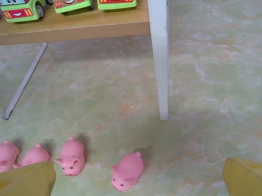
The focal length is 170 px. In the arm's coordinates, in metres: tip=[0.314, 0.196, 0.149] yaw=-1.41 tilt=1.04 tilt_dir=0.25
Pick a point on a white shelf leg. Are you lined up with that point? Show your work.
White shelf leg: at (159, 58)
Going straight down, the gripper lands at: (157, 193)
Gap right in the image ≈ 0.020 m
Gap up in the image ≈ 0.090 m
Image right, in the arm's axes = (cos(yaw), sin(yaw)) = (cos(-1.41), sin(-1.41)) = (0.160, -0.987)
Image up, in the arm's axes = (-sin(yaw), cos(yaw)) = (0.987, 0.160)
Move = gap right × image right + gap up × image up = 0.020 × (0.160, -0.987) + 0.090 × (0.987, 0.160) = (0.092, -0.005) m
New position = tip + move = (0.314, 0.196) + (0.092, -0.005) = (0.406, 0.191) m
Length of the move = √(0.092² + (-0.005)²) = 0.092 m
Lined up (within 0.02 m)? 0.092 ≥ 0.02, so no
